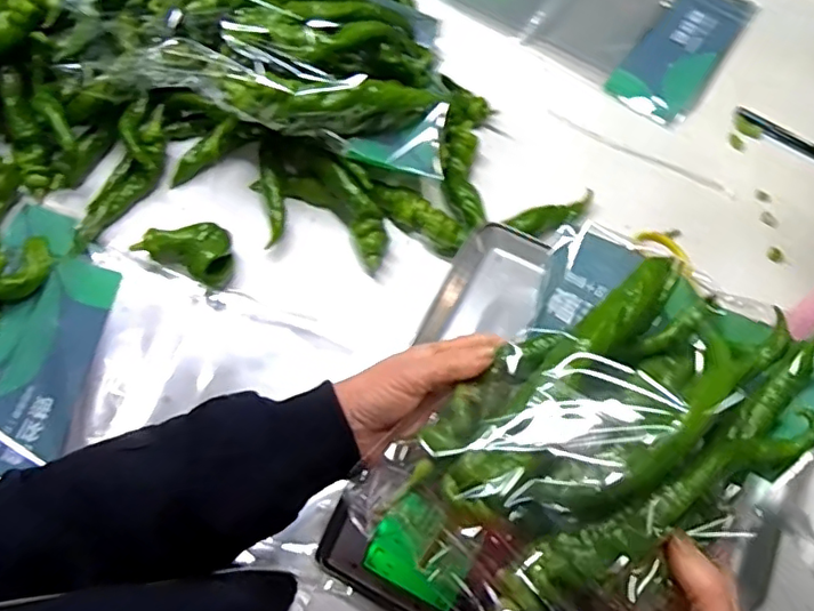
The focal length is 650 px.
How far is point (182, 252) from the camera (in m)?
0.700
